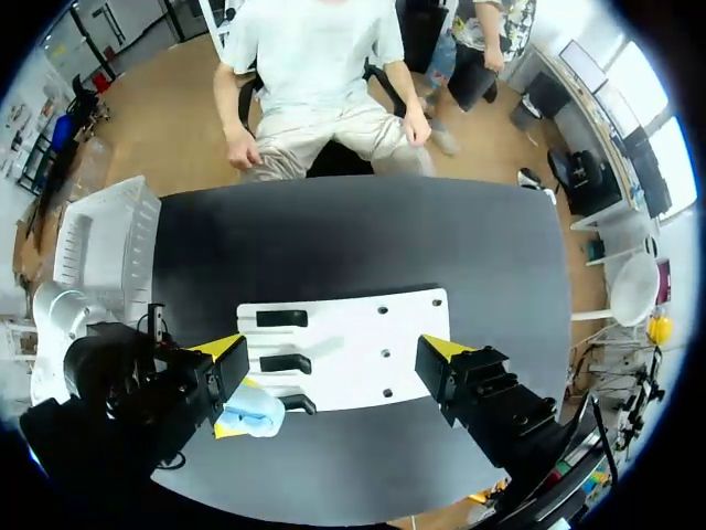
<question>How long would a straight line from the spot at (488,282) to the spot at (499,184) be (millimeters)? Answer in a sentence.</question>
<answer>The distance separating the spot at (488,282) and the spot at (499,184) is roughly 202 mm.</answer>
<question>How far back from the lens is the spot at (488,282) (millimeters)? Answer in a sentence.</question>
<answer>Seen from the camera, the spot at (488,282) lies at a depth of 327 mm.</answer>
<question>what depth is the spot at (499,184) at
Use millimeters. Answer in a sentence.</question>
<answer>The estimated depth of the spot at (499,184) from the camera is 368 mm.</answer>
<question>From where the camera sits, does the spot at (525,184) lie nearer than the spot at (269,250)?</question>
<answer>no</answer>
<question>Find the depth of the spot at (269,320). Use millimeters. Tell me briefly.</question>
<answer>The camera depth at the spot at (269,320) is 275 mm.</answer>
<question>Estimate depth: the spot at (381,184). Use millimeters. Tell me briefly.</question>
<answer>The camera depth at the spot at (381,184) is 352 mm.</answer>
<question>Can you tell how far the spot at (308,73) is from the camera (millimeters)? Tell me briefly.</question>
<answer>The camera depth at the spot at (308,73) is 511 mm.</answer>
